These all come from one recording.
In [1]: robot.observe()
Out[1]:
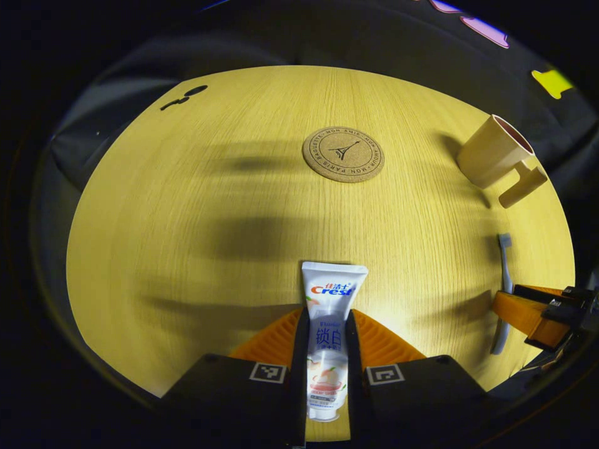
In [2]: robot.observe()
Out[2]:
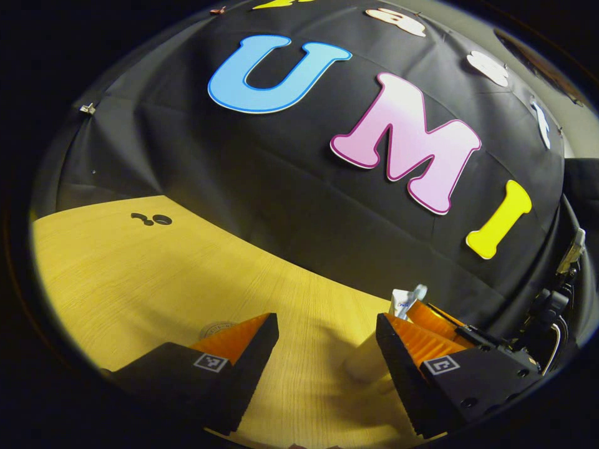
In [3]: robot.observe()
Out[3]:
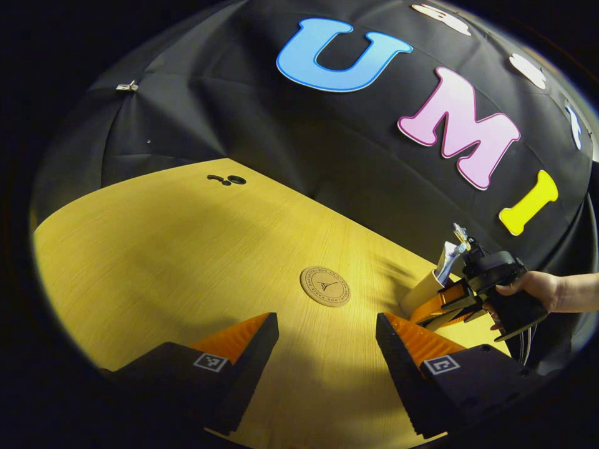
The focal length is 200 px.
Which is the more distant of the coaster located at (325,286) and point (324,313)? coaster located at (325,286)
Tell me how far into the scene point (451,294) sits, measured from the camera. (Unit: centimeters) 21.7
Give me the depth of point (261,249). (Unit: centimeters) 33.9
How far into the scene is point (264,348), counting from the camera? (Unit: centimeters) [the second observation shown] 10.9
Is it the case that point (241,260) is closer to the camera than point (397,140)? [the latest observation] yep
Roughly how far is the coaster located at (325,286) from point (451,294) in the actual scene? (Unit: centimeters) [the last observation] 20.5
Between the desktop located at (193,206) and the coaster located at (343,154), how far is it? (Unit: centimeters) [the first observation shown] 16.8
